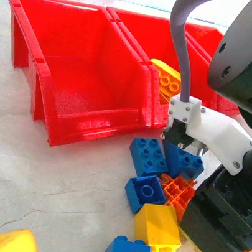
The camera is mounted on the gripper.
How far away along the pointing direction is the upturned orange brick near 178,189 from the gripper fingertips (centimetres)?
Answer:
Roughly 15.2 cm ahead of the tips.
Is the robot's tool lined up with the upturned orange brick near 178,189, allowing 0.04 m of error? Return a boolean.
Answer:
false
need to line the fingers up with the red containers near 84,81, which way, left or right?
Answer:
left
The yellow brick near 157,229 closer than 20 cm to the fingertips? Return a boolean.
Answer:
true
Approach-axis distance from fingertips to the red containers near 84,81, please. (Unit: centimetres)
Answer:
28.0 cm or so.
